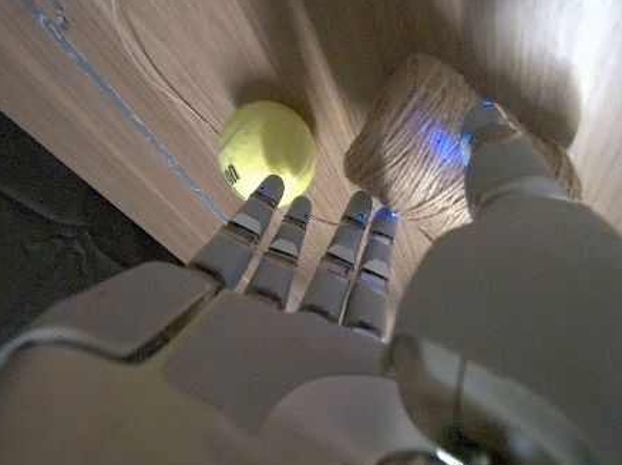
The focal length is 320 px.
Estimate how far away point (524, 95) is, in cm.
16.1
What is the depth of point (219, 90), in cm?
23.8
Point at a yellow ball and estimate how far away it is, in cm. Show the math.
Location: (266, 142)
Opposite edges: (219, 144), (317, 157)
Size in the image = √((317 - 219)² + (157 - 144)²) = 99 px
Physical size ≈ 6.3 cm
Depth = focal length · physical size / size in the image = 320 · 6.3 / 99 = 20.4 cm
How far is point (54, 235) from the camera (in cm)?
46.8
